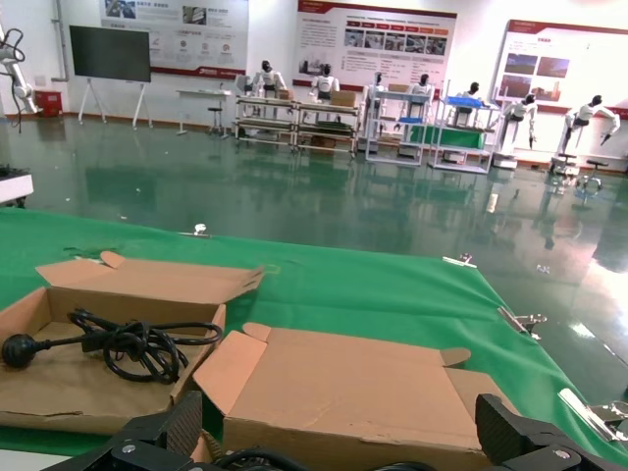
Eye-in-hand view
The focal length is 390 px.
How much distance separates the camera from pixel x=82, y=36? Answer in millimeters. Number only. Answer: 5701
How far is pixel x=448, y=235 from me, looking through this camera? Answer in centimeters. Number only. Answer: 331.8
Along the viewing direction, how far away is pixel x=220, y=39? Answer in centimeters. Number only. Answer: 572.5
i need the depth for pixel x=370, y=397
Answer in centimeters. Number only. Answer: 38.8
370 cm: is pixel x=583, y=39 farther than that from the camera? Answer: Yes
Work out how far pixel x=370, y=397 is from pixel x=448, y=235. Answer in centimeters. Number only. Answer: 313.3
